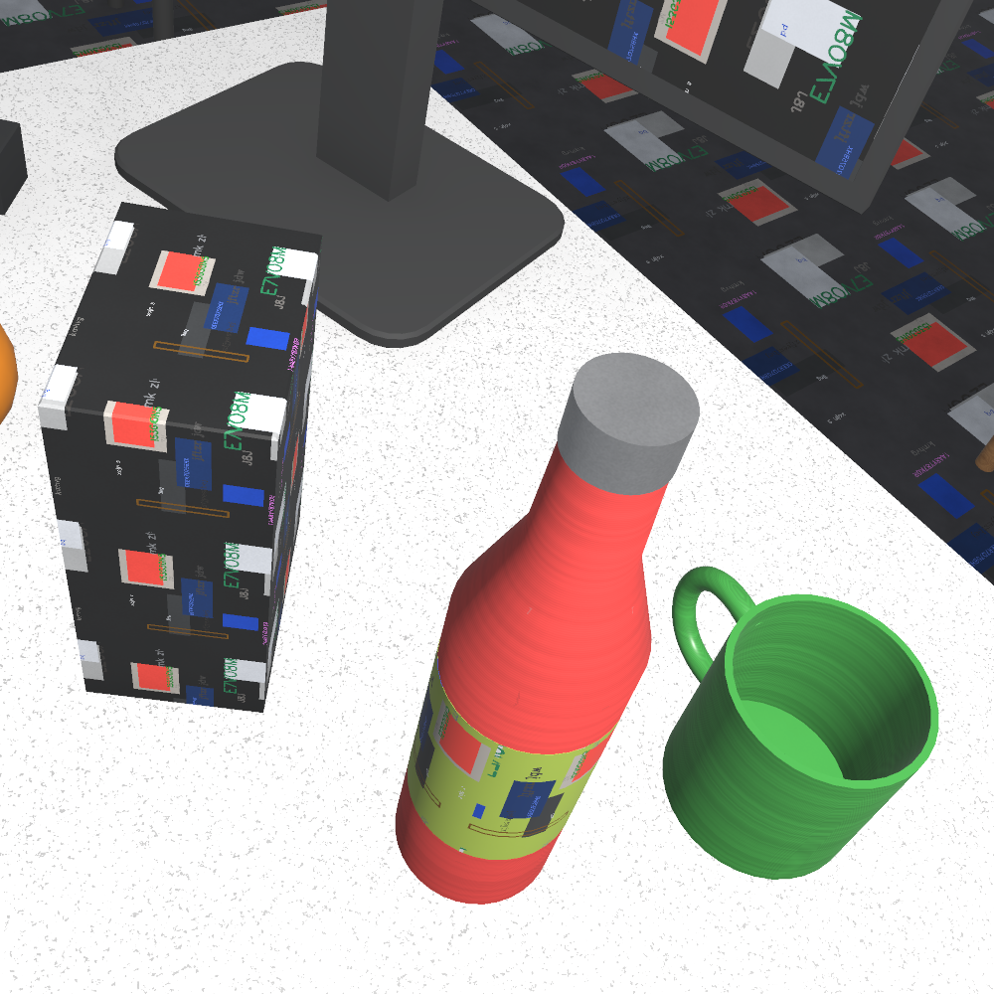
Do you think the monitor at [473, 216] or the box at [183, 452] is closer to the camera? the box
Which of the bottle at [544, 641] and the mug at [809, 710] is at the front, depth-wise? the bottle
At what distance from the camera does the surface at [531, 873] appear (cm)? 41.7 cm
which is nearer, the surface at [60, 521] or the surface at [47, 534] the surface at [60, 521]
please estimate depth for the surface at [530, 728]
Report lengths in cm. 32.5 cm
